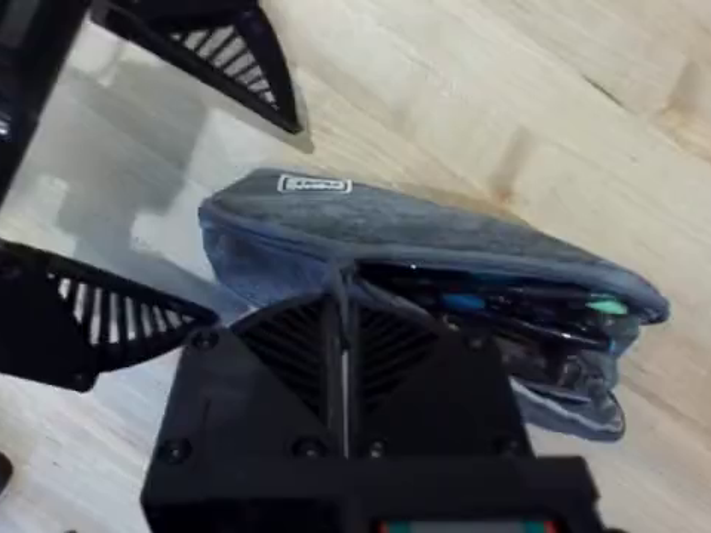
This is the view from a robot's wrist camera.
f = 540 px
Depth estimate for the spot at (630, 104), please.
In camera coordinates, the spot at (630, 104) has a depth of 32.6 cm.
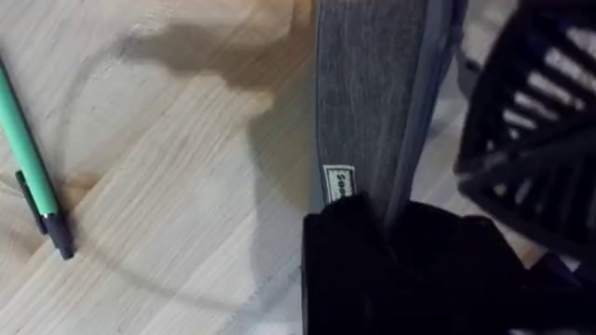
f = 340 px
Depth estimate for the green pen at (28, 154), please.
In camera coordinates, the green pen at (28, 154) has a depth of 21.0 cm.
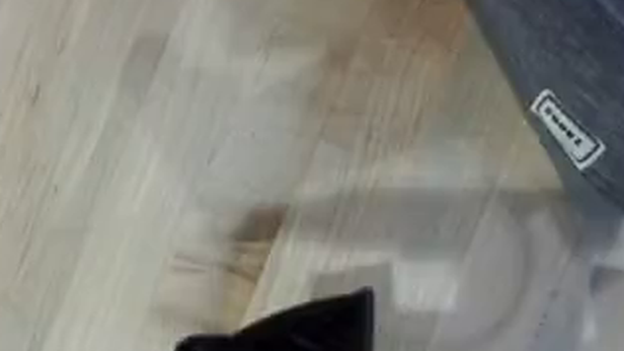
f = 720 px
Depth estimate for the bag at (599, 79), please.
In camera coordinates, the bag at (599, 79) has a depth of 28.8 cm.
